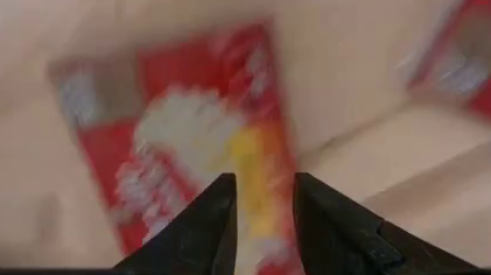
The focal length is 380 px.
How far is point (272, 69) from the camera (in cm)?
17.4
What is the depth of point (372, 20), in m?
0.182
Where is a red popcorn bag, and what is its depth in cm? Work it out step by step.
Position in the image: (170, 107)
Endpoints: (100, 190), (290, 153)
Size in pixels = √((290 − 100)² + (190 − 153)²) = 194 px
Actual size ≈ 9.6 cm
Distance = focal length × actual size / size in pixels = 380 × 9.6 / 194 = 18.8 cm
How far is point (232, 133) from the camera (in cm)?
17.8
